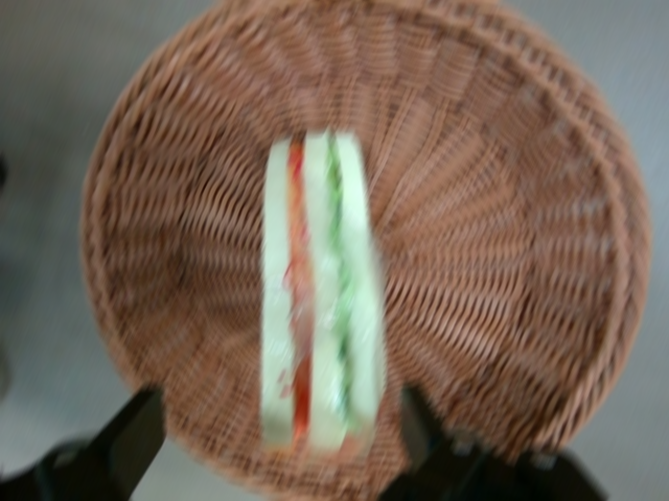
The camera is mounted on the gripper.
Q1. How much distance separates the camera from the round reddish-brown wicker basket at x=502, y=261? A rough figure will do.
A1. Approximately 24cm.

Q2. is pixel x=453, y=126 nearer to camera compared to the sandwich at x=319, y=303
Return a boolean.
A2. False

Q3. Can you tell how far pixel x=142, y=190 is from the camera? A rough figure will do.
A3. Approximately 23cm.

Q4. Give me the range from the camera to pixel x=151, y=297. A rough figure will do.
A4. Approximately 25cm.

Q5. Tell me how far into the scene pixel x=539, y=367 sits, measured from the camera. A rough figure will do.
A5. Approximately 23cm.

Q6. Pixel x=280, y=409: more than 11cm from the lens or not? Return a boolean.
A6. True

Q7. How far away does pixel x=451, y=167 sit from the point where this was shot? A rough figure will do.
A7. Approximately 23cm.

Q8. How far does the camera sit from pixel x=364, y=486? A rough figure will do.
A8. Approximately 25cm.

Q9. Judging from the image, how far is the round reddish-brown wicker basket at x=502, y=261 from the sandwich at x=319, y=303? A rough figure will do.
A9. Approximately 13cm.

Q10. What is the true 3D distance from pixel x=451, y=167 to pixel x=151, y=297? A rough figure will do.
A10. Approximately 20cm.

